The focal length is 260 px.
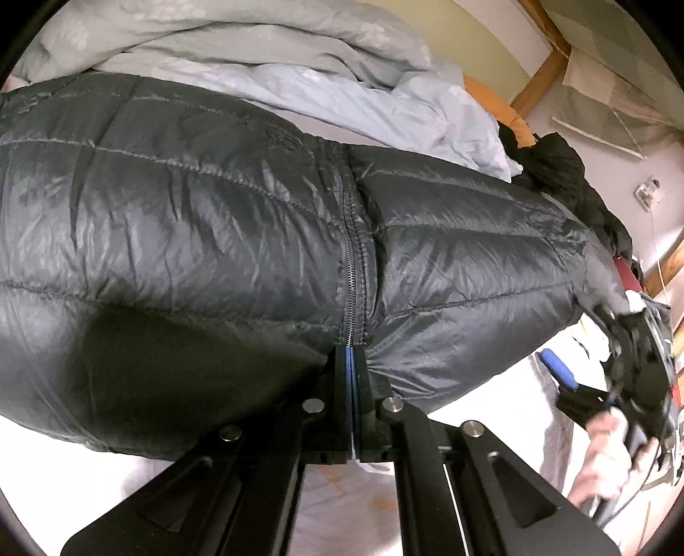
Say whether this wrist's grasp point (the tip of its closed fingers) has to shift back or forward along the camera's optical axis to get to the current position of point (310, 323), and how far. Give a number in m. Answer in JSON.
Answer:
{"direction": "back", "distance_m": 0.025}

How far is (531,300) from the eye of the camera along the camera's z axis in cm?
14.7

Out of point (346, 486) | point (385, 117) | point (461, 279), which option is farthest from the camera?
point (385, 117)

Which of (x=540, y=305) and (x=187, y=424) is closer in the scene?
(x=187, y=424)

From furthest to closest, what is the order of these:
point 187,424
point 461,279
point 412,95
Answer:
point 412,95 → point 461,279 → point 187,424

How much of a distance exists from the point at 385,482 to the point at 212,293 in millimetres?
112

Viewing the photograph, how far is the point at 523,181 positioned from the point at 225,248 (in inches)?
31.22

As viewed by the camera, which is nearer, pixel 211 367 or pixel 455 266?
pixel 211 367

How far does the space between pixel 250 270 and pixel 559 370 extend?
28.8 cm

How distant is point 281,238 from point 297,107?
0.32 metres

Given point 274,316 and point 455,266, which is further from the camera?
point 455,266

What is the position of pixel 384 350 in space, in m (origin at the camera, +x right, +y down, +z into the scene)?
(0.020, 0.029, 0.115)

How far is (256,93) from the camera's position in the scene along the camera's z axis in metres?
0.29

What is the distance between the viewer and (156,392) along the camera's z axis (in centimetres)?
6.2

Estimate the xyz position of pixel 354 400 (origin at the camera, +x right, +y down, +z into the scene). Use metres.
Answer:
(0.005, 0.039, 0.082)

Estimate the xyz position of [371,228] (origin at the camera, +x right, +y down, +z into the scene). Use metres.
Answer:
(0.016, -0.030, 0.136)

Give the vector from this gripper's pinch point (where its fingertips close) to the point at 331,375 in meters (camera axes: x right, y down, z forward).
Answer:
(-0.003, -0.002, -0.038)

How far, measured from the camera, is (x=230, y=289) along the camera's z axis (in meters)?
0.09

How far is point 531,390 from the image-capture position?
19.2 cm

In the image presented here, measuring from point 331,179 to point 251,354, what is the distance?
0.349ft

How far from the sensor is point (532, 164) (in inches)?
22.62

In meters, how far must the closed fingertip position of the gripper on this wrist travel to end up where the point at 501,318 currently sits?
0.10

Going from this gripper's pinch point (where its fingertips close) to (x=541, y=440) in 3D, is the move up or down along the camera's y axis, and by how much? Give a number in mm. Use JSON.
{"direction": "down", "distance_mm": 114}

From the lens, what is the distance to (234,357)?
0.08m

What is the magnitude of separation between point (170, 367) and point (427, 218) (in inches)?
5.66

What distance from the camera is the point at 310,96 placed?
317 millimetres

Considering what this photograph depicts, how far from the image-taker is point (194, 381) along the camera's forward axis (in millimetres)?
71
